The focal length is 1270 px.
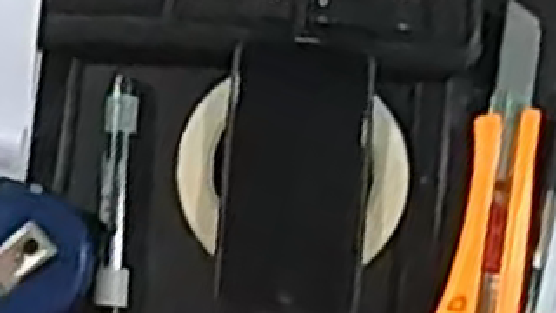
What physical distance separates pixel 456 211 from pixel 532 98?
0.07 meters

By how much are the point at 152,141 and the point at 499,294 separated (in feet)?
0.58

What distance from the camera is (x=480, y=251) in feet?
1.95

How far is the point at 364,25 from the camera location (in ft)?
1.98

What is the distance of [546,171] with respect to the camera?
61.0 cm

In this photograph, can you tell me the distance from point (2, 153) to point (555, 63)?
0.882 ft

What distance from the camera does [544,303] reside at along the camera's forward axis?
0.59 meters

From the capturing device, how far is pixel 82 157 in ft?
2.00

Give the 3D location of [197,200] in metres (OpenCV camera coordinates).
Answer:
(-0.038, 0.021, 0.592)

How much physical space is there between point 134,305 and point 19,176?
8.1cm

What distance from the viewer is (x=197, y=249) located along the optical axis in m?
0.60

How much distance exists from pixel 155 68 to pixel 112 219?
0.07m

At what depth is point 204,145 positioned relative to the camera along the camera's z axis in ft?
1.96

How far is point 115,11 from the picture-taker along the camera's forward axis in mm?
607

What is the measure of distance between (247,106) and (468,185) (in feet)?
0.36

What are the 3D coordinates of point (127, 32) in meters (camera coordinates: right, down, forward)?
(-0.072, -0.060, 0.608)

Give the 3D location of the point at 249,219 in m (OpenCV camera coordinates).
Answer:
(-0.013, 0.029, 0.588)

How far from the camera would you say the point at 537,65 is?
2.034 feet
